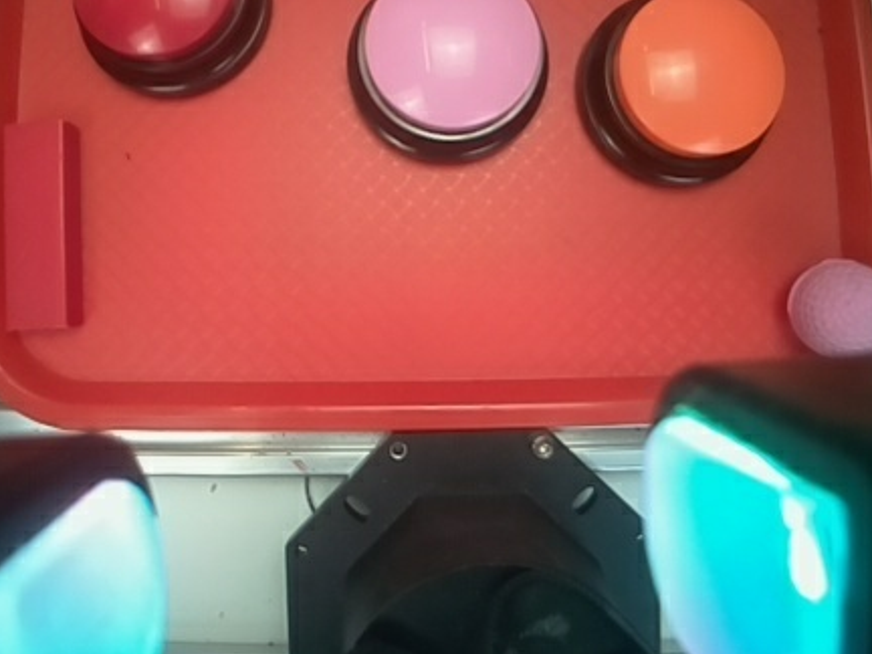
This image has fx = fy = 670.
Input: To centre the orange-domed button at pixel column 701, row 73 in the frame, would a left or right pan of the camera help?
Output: Right
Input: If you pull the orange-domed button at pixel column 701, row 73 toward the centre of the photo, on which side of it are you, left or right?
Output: Left
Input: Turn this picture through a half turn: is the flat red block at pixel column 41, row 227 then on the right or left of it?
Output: Right
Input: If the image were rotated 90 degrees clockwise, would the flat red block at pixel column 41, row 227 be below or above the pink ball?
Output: Above
